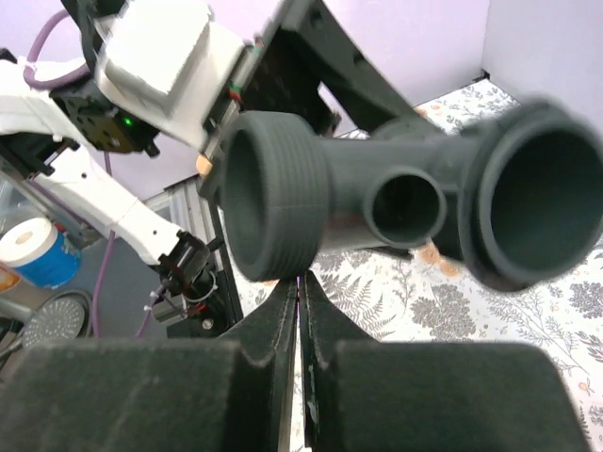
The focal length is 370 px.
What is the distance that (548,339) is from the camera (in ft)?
1.658

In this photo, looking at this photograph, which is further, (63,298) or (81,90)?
(63,298)

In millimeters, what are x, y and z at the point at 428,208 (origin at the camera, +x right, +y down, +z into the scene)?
(42, -7, 124)

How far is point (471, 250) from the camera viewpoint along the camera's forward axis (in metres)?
0.123

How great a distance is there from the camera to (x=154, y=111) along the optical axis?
154mm

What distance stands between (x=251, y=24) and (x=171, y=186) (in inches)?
16.22

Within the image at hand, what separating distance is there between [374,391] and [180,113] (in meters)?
0.164

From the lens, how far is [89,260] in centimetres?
80.9

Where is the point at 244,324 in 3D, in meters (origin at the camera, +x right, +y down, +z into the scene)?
(-0.014, 0.023, 0.090)

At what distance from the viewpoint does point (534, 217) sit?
0.433 ft

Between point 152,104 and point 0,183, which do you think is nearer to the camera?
point 152,104

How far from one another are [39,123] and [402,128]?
0.355 metres

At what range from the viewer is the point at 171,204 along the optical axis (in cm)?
86.0

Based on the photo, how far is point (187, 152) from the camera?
847 millimetres

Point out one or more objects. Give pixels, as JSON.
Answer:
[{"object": "fitting", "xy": [377, 202]}]

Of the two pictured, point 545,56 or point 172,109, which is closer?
point 172,109

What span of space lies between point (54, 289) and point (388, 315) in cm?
68.9

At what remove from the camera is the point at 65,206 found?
2.572 ft
